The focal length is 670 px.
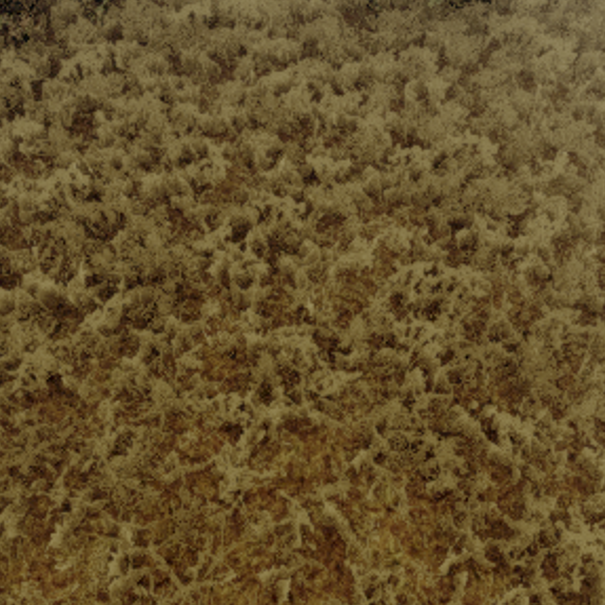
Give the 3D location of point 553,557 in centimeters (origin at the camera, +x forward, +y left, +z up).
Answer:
(667, -239, -232)

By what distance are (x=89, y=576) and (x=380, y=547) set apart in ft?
8.21

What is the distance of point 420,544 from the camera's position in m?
6.69

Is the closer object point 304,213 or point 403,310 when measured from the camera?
point 403,310

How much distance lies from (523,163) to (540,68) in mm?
1949

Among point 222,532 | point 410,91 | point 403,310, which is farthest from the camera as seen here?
point 410,91

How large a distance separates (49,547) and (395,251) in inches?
173

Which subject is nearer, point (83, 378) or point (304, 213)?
point (83, 378)

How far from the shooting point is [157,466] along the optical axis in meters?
6.92

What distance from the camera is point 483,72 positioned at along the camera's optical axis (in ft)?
28.6

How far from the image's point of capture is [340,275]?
7874 mm

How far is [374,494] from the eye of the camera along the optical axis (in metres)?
6.87

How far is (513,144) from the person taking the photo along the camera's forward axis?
823 cm

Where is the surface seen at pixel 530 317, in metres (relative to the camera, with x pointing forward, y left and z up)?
(7.74, -2.66, -0.14)

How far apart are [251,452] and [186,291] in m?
1.87

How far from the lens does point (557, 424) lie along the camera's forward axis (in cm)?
711

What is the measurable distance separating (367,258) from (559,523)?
3155 millimetres

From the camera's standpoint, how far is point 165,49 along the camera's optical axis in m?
8.94

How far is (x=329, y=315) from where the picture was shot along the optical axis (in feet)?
24.6

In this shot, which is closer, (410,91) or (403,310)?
(403,310)

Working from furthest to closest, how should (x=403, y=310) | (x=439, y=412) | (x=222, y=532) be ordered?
(x=403, y=310) → (x=439, y=412) → (x=222, y=532)

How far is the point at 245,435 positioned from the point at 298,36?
18.6 ft

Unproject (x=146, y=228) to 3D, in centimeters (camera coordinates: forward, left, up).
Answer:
(760, 166, 86)
